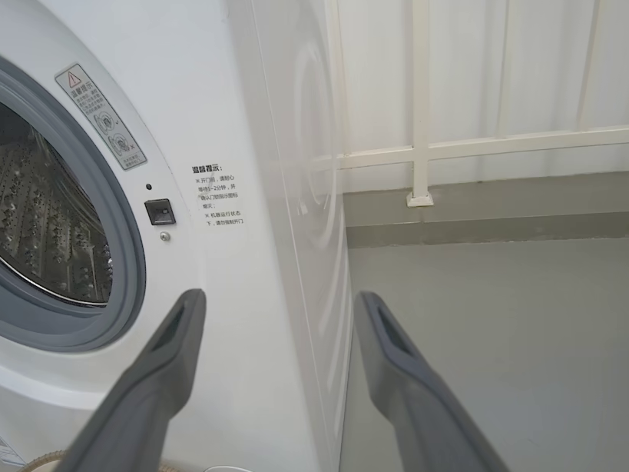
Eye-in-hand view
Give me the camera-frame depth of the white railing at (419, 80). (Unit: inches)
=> 36.7 in or so.
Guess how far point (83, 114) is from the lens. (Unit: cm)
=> Estimated at 25.3 cm.
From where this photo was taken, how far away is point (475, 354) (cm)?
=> It's 72.4 cm away.
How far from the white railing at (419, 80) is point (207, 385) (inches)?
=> Best guess: 33.4 in.
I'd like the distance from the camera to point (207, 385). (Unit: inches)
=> The depth is 14.0 in.
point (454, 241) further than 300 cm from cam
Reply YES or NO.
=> NO
